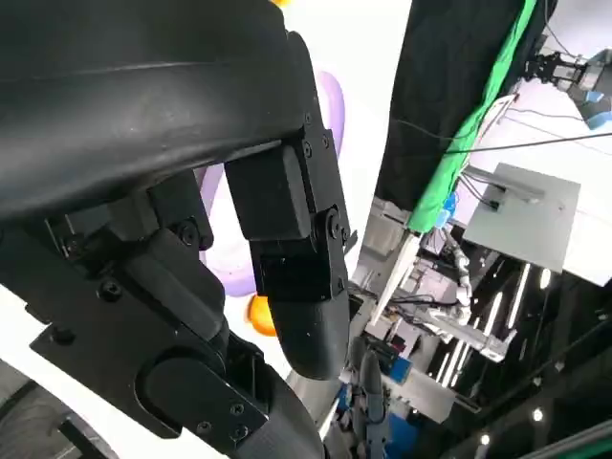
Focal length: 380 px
The z-distance from the camera to the spot at (323,72) is 0.372 meters.
The z-distance from the camera to the spot at (228,250) is 0.330 meters.
The z-distance from the camera to the spot at (10,322) is 0.208 meters.
The z-distance from the camera to the spot at (15,322) is 0.210 meters.
